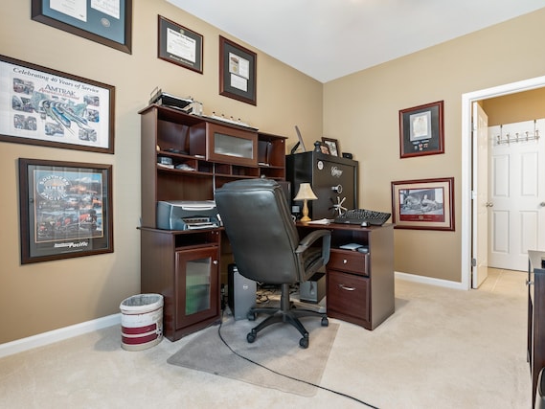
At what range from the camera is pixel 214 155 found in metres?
2.46

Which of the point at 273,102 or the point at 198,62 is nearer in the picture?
the point at 198,62

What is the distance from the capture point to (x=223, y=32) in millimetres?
3005

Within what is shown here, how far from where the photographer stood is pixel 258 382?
1525mm

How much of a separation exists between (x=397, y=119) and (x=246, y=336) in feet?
10.3

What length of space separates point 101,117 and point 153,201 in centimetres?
78

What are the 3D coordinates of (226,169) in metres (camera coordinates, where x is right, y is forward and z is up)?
(-0.45, 2.76, 0.35)

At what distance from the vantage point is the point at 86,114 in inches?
84.8

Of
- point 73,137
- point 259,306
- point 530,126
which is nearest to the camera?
point 73,137

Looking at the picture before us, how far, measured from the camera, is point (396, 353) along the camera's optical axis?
1782 mm

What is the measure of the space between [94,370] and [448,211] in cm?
353

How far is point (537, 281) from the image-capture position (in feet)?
3.76

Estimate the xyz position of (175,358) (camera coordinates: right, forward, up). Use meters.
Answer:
(-0.60, 1.77, -0.96)

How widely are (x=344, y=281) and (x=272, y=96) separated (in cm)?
245

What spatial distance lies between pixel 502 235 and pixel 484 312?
7.08ft

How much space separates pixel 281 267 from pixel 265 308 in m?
0.64

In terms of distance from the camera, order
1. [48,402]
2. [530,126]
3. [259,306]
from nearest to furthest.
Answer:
[48,402] → [259,306] → [530,126]

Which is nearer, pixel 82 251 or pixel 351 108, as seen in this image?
pixel 82 251

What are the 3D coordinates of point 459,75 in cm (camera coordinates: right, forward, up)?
(210, 308, 146)

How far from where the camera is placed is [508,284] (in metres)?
3.16

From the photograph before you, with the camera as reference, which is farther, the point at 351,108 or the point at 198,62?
the point at 351,108

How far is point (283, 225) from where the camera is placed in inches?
67.3

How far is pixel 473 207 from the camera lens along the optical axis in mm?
3047
